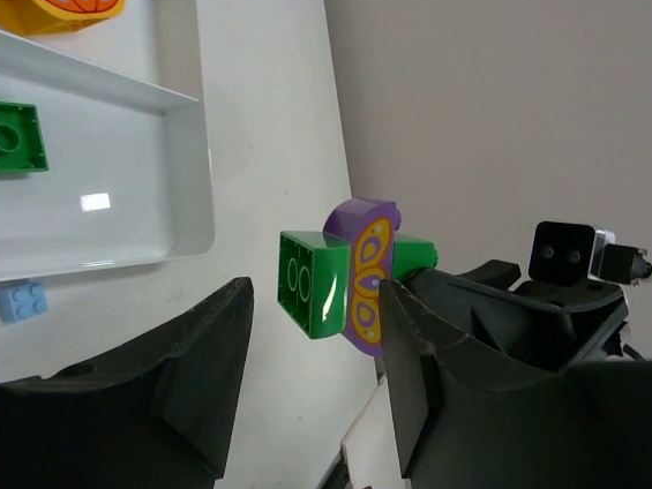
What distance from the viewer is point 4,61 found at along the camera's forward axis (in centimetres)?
21.1

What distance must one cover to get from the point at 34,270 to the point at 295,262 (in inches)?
5.49

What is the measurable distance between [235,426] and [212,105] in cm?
25.7

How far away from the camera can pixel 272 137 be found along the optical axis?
444mm

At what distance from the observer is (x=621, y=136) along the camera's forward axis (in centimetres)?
51.1

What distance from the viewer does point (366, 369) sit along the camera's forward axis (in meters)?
0.631

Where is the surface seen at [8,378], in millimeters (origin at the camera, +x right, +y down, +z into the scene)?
(-148, 63, 214)

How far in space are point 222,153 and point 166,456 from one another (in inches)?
12.62

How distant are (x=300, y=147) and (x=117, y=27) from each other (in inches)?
9.54

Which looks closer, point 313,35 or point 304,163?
point 304,163

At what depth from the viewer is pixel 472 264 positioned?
613 mm

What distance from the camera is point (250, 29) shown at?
420 millimetres

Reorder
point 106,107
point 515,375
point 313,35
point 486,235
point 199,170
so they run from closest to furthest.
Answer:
1. point 515,375
2. point 106,107
3. point 199,170
4. point 313,35
5. point 486,235

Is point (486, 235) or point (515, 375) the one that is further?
point (486, 235)

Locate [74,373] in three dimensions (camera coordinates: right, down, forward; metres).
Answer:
(-0.041, 0.021, 0.074)

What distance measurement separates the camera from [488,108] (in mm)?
565

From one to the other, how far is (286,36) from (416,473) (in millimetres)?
482

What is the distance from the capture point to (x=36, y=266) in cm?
22.6

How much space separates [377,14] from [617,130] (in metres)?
0.336

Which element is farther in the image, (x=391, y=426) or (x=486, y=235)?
(x=391, y=426)

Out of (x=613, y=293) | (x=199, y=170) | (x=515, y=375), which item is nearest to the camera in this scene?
(x=515, y=375)

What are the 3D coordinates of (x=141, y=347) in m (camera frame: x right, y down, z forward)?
(-0.036, 0.020, 0.089)

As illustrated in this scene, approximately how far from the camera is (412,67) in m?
0.593
